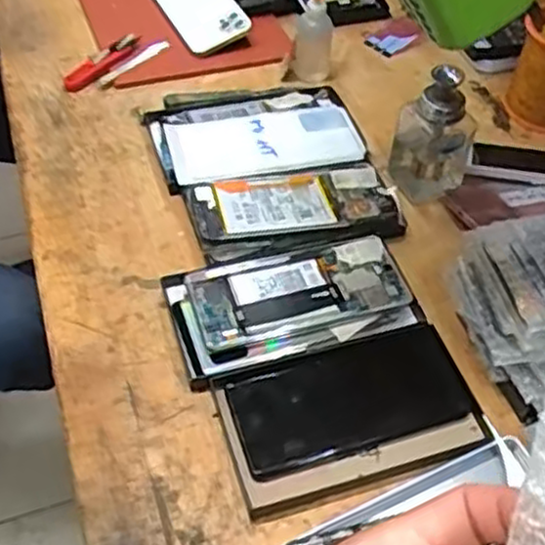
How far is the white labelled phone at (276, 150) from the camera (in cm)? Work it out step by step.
Opposite edges: (170, 158), (359, 133)
True span parallel to the image plane ~ 17.4 cm
Span in pixels = sqrt((359 - 170)**2 + (158 - 133)**2) = 191 px
Focal length ~ 750 px
Depth = focal length * true span / span in pixels = 750 * 17.4 / 191 = 68.3 cm
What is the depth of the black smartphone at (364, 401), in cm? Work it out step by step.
Opposite edges: (238, 436), (456, 365)
True span parallel to the image plane ~ 16.0 cm
Span in pixels = sqrt((456 - 238)**2 + (436 - 365)**2) = 229 px
Depth = focal length * true span / span in pixels = 750 * 16.0 / 229 = 52.4 cm
